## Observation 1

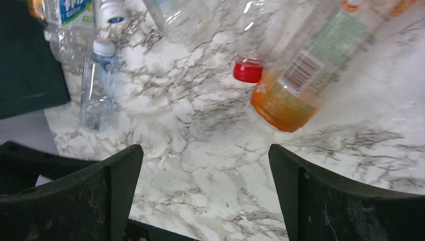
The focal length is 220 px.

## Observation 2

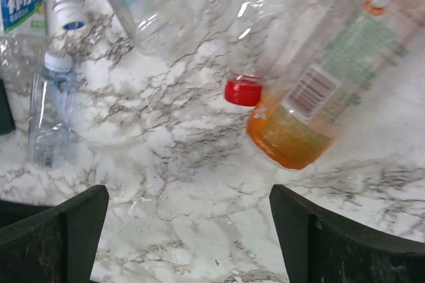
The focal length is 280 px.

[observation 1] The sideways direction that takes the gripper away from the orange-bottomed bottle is left.
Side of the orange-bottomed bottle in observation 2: right.
